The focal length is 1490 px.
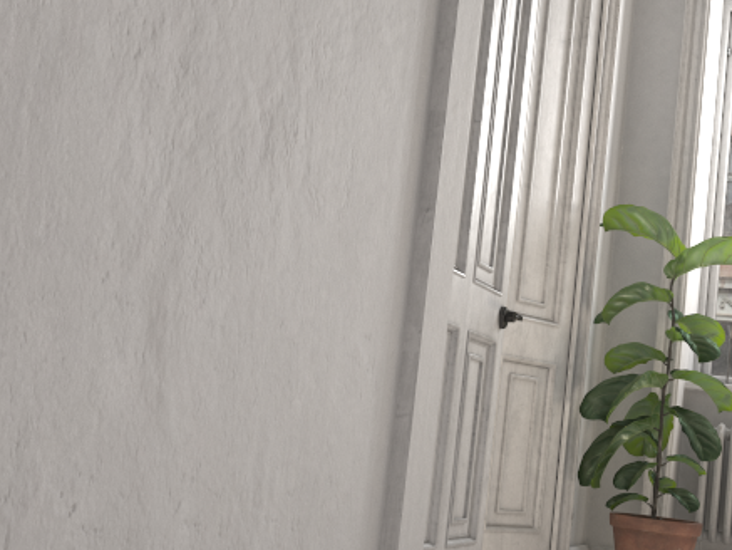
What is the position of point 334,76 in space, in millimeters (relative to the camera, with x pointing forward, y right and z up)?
(3521, -76, 473)

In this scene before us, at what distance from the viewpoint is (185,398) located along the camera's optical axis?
9.56 feet

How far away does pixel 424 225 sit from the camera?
4.19m

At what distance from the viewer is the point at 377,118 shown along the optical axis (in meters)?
3.83

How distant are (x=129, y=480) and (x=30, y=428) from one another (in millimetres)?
365

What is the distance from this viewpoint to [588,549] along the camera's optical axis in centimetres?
683

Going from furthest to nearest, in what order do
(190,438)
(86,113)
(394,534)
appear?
(394,534) → (190,438) → (86,113)

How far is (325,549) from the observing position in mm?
3709

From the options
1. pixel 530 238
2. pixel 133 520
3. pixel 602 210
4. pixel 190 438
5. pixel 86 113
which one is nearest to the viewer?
pixel 86 113

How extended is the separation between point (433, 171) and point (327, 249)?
2.42 ft

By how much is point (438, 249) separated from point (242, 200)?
4.60 feet

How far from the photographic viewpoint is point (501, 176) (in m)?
5.17

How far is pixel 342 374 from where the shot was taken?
3727 millimetres

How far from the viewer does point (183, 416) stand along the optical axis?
115 inches

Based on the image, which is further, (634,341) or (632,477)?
(634,341)

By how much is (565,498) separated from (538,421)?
38cm

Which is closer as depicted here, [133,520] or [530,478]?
[133,520]

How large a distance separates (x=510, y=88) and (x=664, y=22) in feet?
7.16

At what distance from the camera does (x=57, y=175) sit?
242 centimetres

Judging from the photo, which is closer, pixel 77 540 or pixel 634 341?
pixel 77 540

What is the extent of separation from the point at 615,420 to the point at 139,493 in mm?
4450

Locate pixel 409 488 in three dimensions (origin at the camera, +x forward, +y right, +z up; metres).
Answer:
(4.32, 0.13, -0.62)

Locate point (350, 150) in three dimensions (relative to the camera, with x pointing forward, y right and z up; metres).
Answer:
(3.66, -0.04, 0.31)
